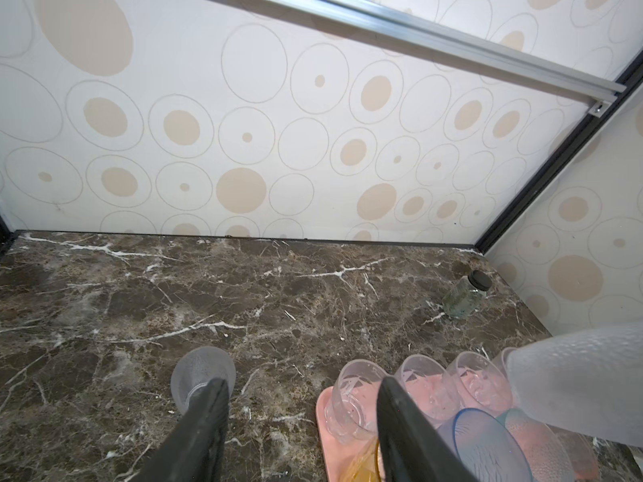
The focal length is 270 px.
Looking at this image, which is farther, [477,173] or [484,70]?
[477,173]

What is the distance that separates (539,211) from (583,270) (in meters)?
0.171

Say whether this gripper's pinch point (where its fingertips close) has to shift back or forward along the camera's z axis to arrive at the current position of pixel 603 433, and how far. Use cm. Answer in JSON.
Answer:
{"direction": "forward", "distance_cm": 11.3}

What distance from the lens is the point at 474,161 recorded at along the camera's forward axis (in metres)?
0.692

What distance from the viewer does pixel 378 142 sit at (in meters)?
0.584

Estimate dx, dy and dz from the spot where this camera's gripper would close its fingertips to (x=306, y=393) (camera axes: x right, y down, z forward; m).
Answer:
(-0.017, 0.168, 0.321)

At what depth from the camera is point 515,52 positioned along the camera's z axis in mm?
508

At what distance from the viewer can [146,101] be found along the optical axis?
0.411m

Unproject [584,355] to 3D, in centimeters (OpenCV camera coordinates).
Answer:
(18.5, 7.6, 20.6)

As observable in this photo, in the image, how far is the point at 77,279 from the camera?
0.422 meters

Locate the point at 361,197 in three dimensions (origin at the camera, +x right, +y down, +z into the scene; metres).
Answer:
(0.092, -0.098, 0.670)

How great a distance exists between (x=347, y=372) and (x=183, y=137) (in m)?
0.451

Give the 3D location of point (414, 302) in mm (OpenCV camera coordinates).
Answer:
(203, 129, 621)

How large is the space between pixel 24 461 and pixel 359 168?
0.654m

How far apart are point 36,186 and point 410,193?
77.3cm

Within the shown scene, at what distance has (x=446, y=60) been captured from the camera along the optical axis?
0.509m

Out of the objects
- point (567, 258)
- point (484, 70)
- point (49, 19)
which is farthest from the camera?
point (567, 258)

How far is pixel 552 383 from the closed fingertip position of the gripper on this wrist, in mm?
229

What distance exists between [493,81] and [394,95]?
0.677ft

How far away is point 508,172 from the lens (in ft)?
2.442

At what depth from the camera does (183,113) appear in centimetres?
43.9

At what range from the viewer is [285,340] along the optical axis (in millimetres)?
462

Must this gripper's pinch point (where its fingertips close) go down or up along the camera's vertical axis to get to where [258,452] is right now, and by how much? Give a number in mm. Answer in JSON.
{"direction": "down", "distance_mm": 205}

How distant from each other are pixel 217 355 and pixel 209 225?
328 millimetres

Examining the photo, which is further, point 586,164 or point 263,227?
point 586,164

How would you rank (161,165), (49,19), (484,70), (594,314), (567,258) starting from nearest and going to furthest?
(49,19)
(161,165)
(484,70)
(594,314)
(567,258)

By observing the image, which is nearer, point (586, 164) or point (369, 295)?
point (369, 295)
